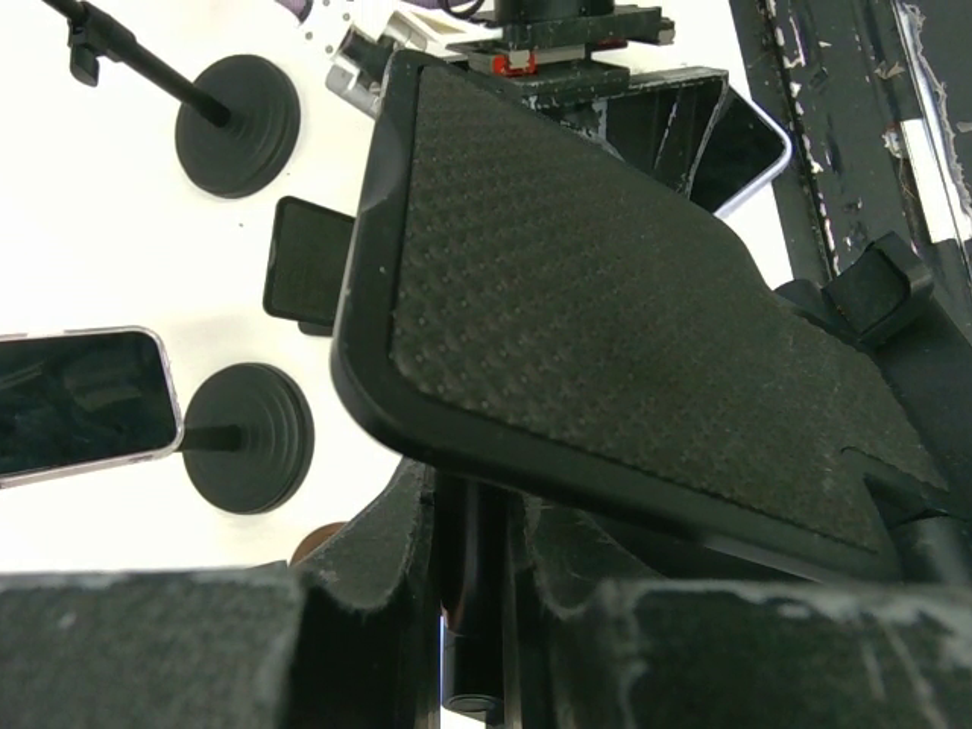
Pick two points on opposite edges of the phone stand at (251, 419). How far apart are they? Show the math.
Actual size ≈ 10.9 cm
Edges: (235, 511), (261, 365)
Apparent size = sqrt((261 - 235)^2 + (511 - 365)^2) = 148 px
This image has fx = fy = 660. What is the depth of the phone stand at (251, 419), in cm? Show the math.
Distance from the camera = focal length * actual size / apparent size = 660 * 10.9 / 148 = 48.6 cm
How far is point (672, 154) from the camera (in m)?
0.310
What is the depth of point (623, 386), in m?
0.069
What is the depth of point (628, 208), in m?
0.095
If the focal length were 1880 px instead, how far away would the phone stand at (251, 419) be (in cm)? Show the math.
Distance from the camera = focal length * actual size / apparent size = 1880 * 10.9 / 148 = 138.5 cm
